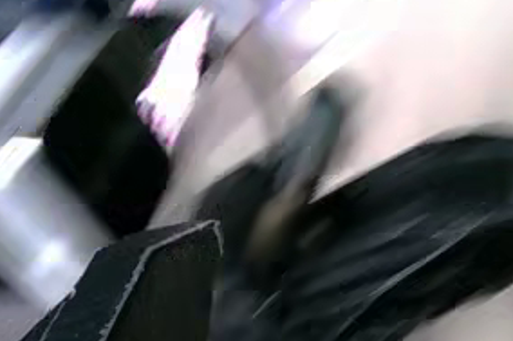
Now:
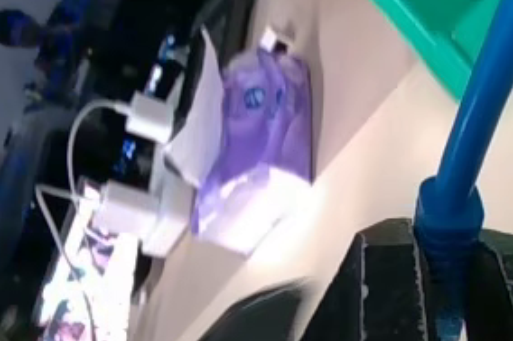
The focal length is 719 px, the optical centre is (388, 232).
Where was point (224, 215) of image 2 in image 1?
[295, 7]
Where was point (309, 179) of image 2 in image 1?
out of view
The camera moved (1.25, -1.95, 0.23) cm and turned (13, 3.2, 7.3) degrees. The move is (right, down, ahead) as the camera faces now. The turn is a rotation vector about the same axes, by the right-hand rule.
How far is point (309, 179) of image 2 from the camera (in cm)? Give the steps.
Match in image 1: out of view, so can't triangulate
Estimated depth: about 45.6 cm
